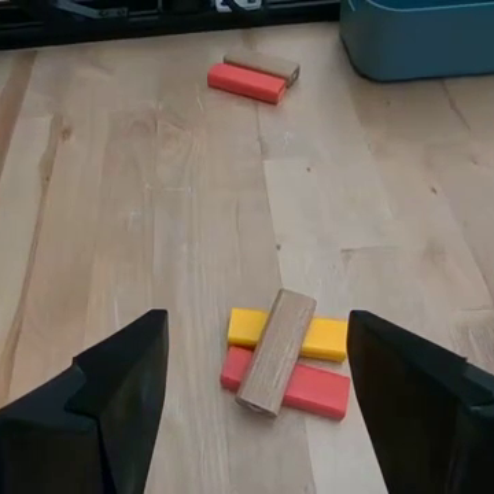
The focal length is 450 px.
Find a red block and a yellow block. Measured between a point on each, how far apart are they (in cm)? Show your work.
Red block: at (260, 87), depth ≈ 42.1 cm
Yellow block: at (324, 345), depth ≈ 27.6 cm
Difference in the image plane ≈ 21.5 cm
Depth difference = 42.1 - 27.6 = 14.5 cm
Total distance = √(difference in the image plane² + depth difference²) = √(21.5² + 14.5²) = 25.9 cm
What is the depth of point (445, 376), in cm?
6.9
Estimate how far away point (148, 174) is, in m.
0.387
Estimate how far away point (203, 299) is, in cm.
31.6
